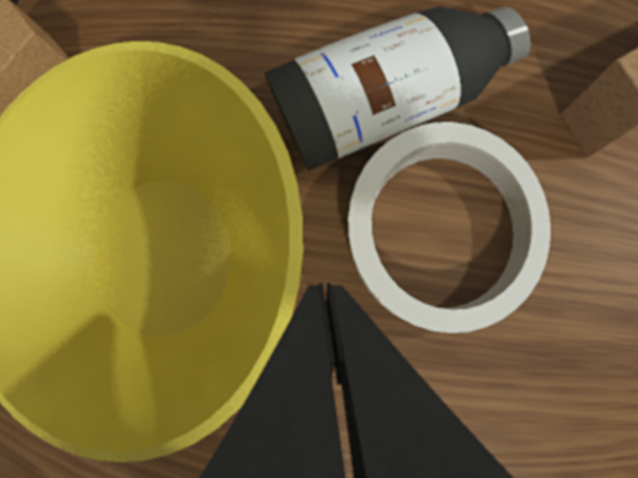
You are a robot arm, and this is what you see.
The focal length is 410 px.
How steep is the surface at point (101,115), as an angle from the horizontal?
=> 60 deg
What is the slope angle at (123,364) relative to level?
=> 56 deg
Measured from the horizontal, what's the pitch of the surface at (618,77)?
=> 89 deg
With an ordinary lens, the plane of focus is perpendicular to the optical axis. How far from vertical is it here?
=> 82 deg
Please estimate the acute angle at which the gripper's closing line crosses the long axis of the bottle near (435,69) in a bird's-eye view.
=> 23 deg
